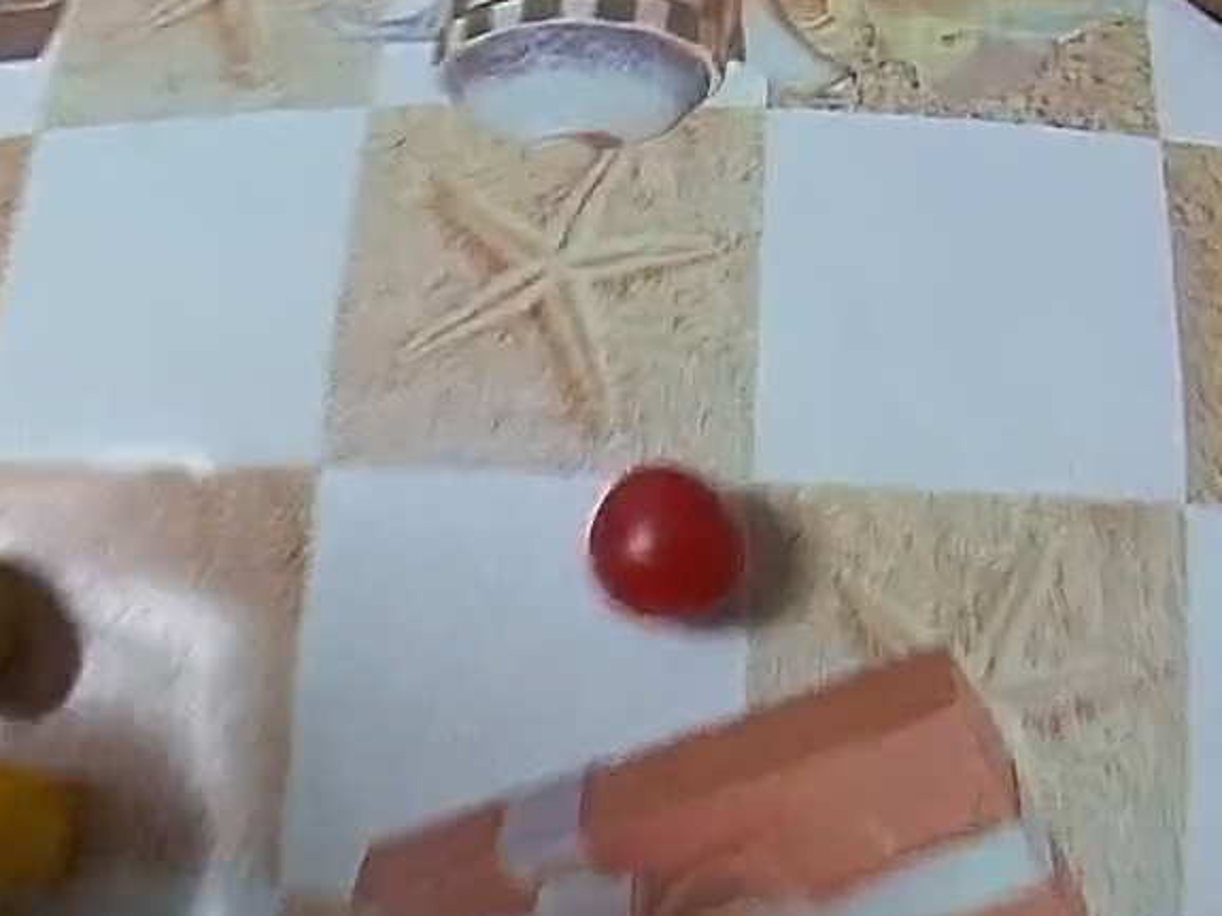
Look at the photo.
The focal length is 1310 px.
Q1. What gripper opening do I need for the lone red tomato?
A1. 0.9 inches

